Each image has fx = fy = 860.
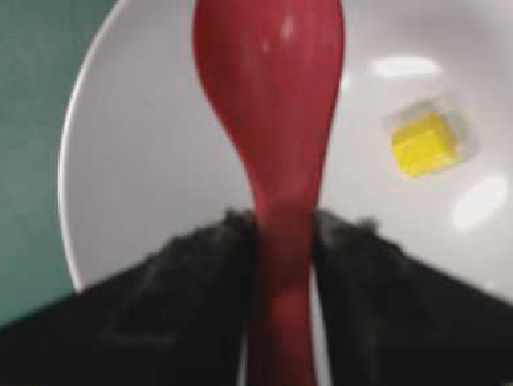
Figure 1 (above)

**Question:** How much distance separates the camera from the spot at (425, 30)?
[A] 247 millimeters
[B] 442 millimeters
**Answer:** [A] 247 millimeters

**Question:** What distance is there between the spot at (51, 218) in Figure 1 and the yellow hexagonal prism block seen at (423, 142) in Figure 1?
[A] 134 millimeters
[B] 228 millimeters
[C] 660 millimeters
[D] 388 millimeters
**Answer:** [A] 134 millimeters

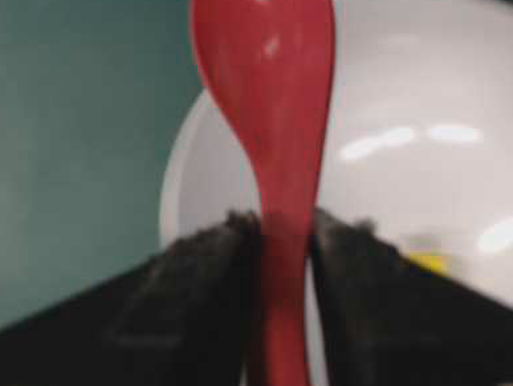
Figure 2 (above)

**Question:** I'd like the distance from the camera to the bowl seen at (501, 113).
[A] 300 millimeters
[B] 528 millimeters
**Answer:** [A] 300 millimeters

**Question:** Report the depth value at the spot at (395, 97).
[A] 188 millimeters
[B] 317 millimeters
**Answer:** [B] 317 millimeters

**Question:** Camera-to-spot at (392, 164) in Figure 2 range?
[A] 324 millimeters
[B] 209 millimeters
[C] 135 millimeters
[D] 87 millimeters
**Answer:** [A] 324 millimeters

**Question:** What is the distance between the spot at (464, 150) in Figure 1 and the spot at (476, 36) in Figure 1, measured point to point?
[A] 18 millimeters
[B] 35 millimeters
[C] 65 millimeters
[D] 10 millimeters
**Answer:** [B] 35 millimeters

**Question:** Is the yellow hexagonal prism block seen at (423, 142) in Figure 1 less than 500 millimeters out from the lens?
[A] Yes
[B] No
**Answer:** [A] Yes

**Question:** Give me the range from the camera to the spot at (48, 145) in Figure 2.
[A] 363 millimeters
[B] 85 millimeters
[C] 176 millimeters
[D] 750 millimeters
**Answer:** [A] 363 millimeters

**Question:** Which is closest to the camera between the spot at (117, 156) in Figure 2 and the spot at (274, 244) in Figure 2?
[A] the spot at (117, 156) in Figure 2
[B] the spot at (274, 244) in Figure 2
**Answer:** [B] the spot at (274, 244) in Figure 2

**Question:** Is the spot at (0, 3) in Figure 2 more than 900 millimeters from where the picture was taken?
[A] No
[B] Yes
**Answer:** [A] No

